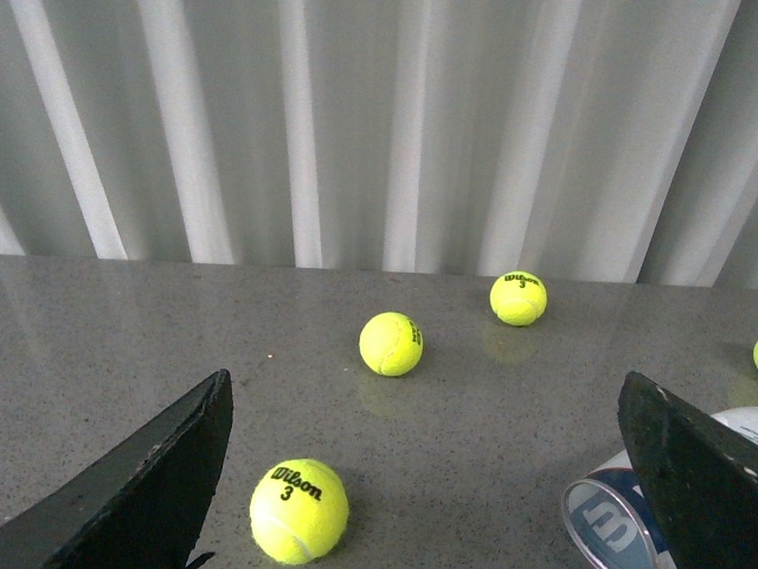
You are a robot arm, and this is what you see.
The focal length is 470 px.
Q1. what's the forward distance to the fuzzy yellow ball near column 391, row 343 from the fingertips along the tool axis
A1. Around 30.6 cm

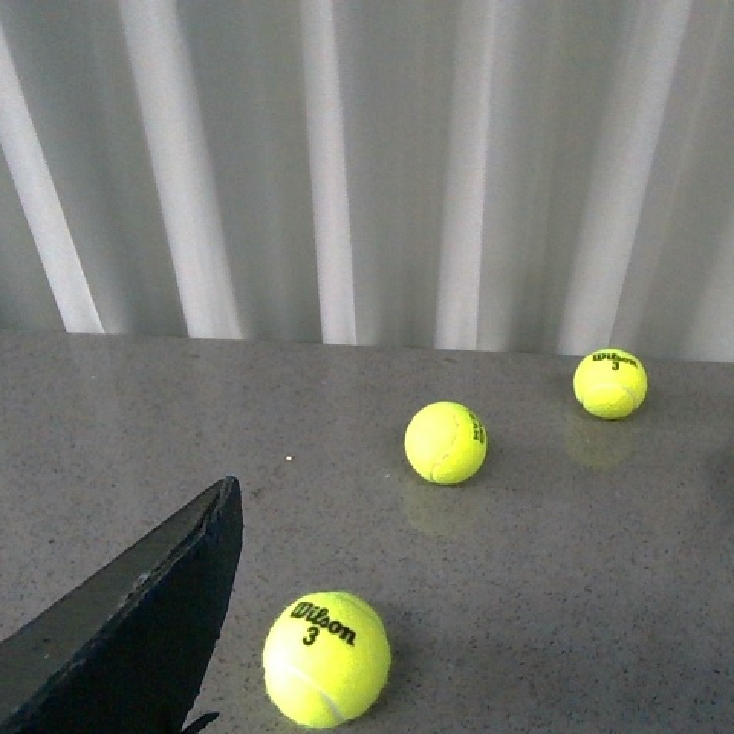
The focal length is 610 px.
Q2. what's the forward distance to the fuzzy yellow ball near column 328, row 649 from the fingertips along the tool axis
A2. Around 11.8 cm

